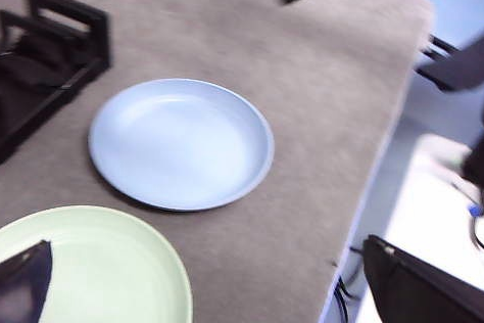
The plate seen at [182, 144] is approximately 20 cm in width.
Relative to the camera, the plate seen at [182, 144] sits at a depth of 54 cm.
